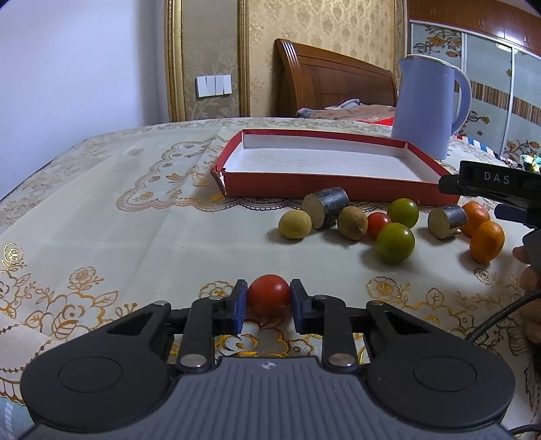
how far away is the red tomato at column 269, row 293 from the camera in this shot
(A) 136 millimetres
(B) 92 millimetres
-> A
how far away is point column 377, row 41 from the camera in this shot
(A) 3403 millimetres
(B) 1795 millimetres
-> B
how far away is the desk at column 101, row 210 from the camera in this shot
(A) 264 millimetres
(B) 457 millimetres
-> A
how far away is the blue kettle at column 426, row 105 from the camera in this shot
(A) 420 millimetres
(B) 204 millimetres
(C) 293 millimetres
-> A
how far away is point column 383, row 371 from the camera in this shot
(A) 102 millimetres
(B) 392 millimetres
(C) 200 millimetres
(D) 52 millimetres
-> D
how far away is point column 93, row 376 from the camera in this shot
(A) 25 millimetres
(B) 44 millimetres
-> B
